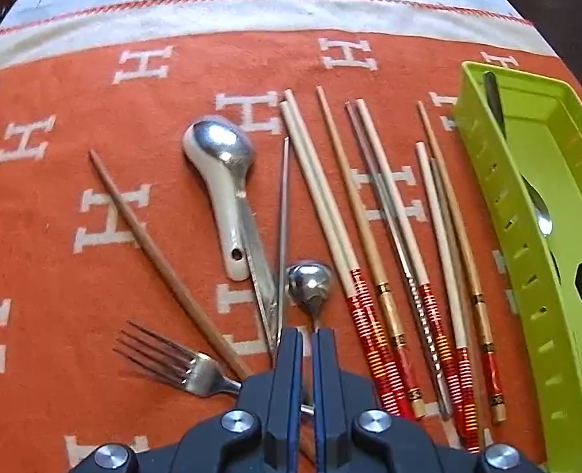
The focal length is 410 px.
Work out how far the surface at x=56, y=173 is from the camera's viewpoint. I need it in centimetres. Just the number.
24.9

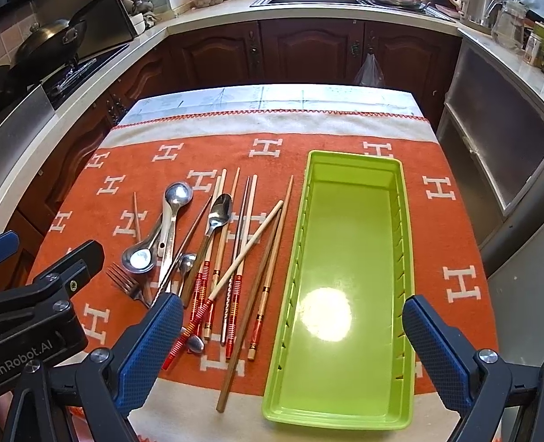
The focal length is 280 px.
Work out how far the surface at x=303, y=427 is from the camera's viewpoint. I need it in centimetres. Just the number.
19.7

